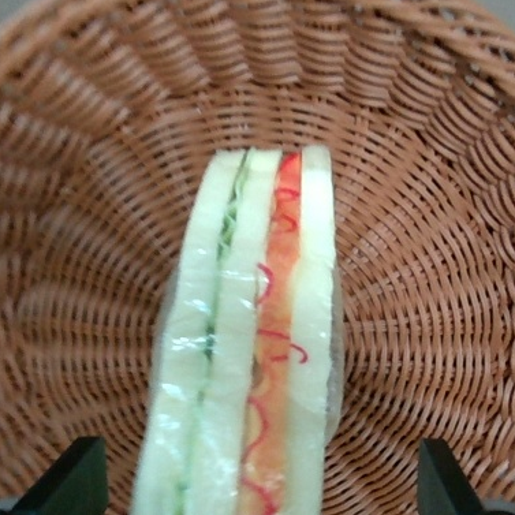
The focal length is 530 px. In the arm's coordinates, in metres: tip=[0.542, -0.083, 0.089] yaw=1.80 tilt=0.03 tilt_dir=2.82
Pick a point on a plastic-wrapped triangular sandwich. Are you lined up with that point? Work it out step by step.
Plastic-wrapped triangular sandwich: at (241, 380)
Going straight down, the gripper lands at: (266, 447)
Offset right in the picture ≈ -0.006 m
Offset up in the picture ≈ 0.028 m
Picture right, in the arm's axes = (cos(yaw), sin(yaw)) = (cos(1.80), sin(1.80)) = (-0.227, 0.974)
Picture up, in the arm's axes = (-sin(yaw), cos(yaw)) = (-0.974, -0.227)
Move = offset right × picture right + offset up × picture up = -0.006 × (-0.227, 0.974) + 0.028 × (-0.974, -0.227) = (-0.026, -0.012) m
Goal = tip + move = (0.542, -0.083) + (-0.026, -0.012) = (0.516, -0.095) m
Length of the move = √((-0.026)² + (-0.012)²) = 0.029 m
Lined up (within 0.02 m)? 0.029 ≥ 0.02, so no
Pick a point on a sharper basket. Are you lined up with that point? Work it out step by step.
Sharper basket: at (493, 216)
Going straight down, the gripper lands at: (266, 447)
Offset right in the picture ≈ 0.094 m
Offset up in the picture ≈ 0.067 m
Picture right, in the arm's axes = (cos(yaw), sin(yaw)) = (cos(1.80), sin(1.80)) = (-0.227, 0.974)
Picture up, in the arm's axes = (-sin(yaw), cos(yaw)) = (-0.974, -0.227)
Move = offset right × picture right + offset up × picture up = 0.094 × (-0.227, 0.974) + 0.067 × (-0.974, -0.227) = (-0.087, 0.076) m
Goal = tip + move = (0.542, -0.083) + (-0.087, 0.076) = (0.455, -0.007) m
Length of the move = √((-0.087)² + 0.076²) = 0.116 m
Lined up (within 0.02 m)? 0.116 ≥ 0.02, so no
